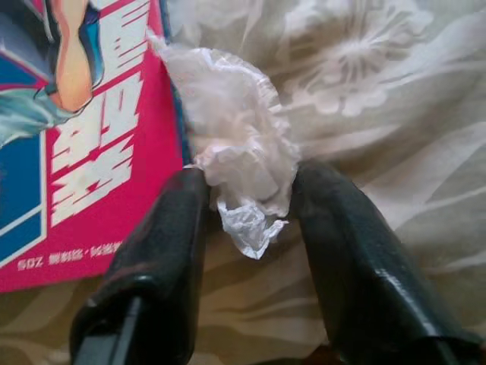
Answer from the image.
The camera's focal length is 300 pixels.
71 mm of clearance, enough for the white tissue?
Answer:
yes
What depth does the camera see the white tissue at? Use mm.
Answer:
about 103 mm
Tell me the distance from the viewpoint to the comic book. Use mm.
Answer:
about 108 mm
